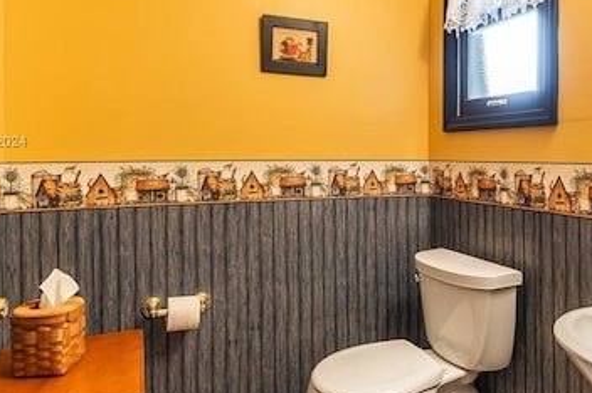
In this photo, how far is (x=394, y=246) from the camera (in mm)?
2144

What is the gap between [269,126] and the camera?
1.95 meters

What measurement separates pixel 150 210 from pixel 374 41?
117 cm

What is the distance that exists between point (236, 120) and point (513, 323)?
4.20 feet

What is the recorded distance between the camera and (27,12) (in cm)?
167

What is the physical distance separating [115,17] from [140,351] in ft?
3.82

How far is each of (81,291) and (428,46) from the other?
5.73 ft

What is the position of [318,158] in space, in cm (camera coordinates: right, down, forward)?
(11, -17, 202)

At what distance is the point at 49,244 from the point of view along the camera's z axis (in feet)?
5.85

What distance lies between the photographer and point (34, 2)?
1.67 metres

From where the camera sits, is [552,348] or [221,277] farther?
[221,277]

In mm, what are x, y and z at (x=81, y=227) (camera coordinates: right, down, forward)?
(-748, 98, 1803)

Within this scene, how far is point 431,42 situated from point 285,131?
0.83 metres

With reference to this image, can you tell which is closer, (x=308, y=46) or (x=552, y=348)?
(x=552, y=348)

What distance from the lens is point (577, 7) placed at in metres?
1.34

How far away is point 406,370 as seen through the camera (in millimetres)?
1620

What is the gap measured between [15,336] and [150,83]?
906mm

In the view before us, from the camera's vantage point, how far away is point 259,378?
80.2 inches

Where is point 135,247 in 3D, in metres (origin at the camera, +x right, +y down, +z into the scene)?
(-0.58, 0.18, 1.85)

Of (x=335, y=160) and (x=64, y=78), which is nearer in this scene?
(x=64, y=78)

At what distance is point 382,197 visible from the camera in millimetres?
2117
